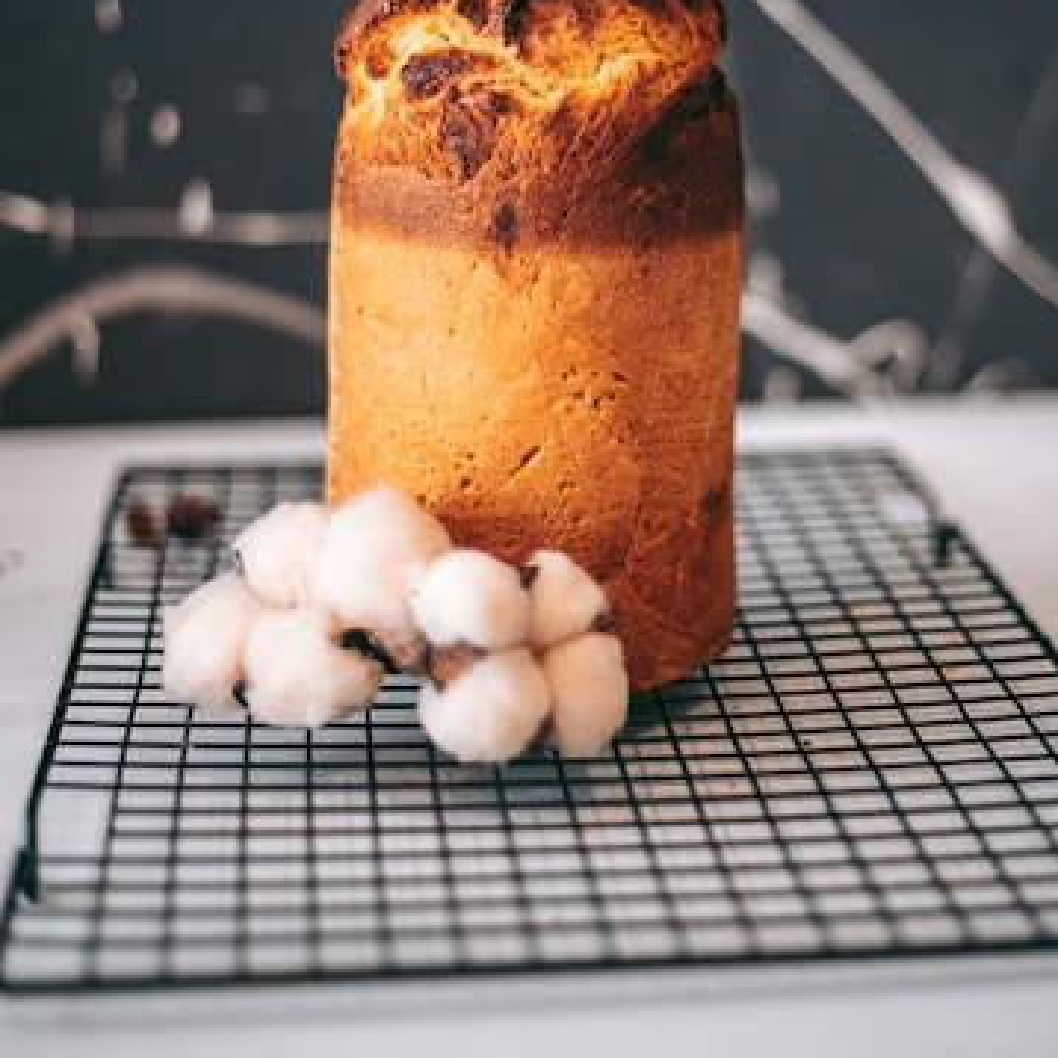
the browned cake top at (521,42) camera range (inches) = 29
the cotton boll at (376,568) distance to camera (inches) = 28
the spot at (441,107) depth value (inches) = 29
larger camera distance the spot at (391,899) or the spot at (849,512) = spot at (849,512)
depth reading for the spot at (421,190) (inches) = 29
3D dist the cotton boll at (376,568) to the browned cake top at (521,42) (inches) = 5
